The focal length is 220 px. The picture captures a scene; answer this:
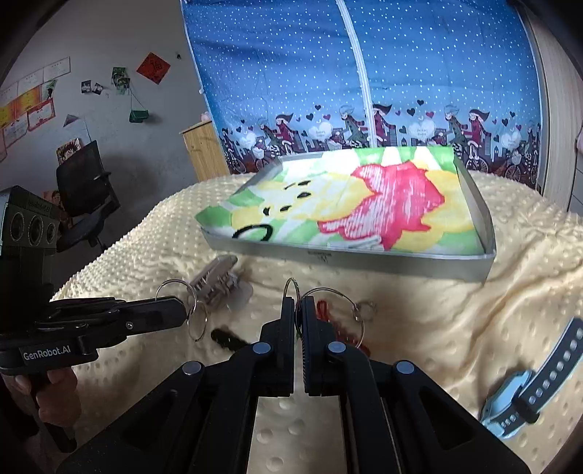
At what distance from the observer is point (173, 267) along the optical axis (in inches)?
11.33

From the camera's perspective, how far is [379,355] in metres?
0.15

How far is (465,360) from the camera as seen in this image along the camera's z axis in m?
0.11

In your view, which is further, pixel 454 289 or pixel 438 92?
pixel 438 92

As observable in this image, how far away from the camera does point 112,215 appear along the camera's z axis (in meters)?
1.53

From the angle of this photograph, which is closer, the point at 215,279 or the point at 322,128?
the point at 215,279

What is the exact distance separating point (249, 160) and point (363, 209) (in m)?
0.89

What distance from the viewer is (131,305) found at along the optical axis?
0.11 m

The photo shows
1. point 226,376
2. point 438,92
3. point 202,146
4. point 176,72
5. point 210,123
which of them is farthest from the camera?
point 176,72

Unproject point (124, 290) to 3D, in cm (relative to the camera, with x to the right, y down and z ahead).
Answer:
(-25.4, 6.6, 26.2)

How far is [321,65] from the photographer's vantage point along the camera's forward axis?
620mm

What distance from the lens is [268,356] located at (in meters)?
0.07

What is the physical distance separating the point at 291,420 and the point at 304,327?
0.08 metres

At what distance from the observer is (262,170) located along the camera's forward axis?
41.6 cm

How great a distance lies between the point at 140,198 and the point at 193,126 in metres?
1.00

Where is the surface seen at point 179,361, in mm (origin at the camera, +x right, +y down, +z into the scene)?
(-100, 102, 160)

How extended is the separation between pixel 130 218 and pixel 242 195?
1.98 m
